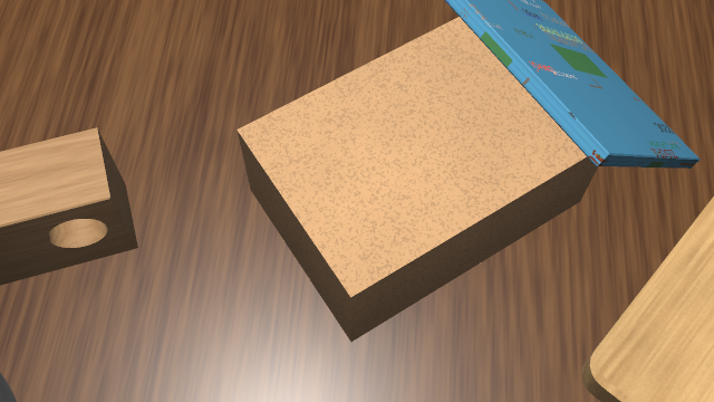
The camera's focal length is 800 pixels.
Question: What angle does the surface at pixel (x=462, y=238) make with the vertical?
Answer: 0 deg

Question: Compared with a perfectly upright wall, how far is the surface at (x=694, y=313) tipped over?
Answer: 90 deg

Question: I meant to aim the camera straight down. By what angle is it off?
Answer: 29 deg

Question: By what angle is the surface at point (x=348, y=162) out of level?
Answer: 0 deg

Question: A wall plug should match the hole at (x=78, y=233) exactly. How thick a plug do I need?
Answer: 2 cm

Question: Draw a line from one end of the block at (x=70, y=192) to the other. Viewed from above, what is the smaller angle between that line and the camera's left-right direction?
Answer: 17 deg

